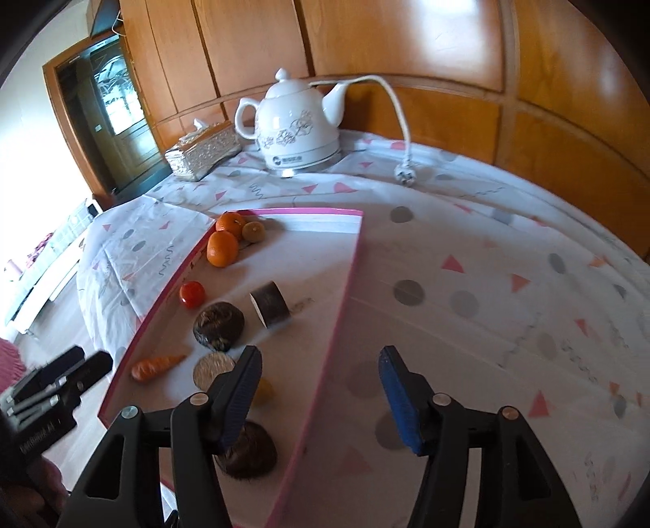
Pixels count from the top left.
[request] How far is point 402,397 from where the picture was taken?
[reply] 3.1 in.
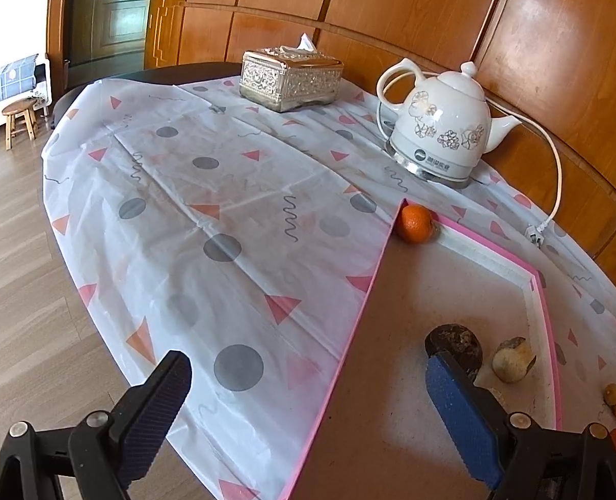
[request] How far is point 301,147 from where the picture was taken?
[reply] 16.0 in.
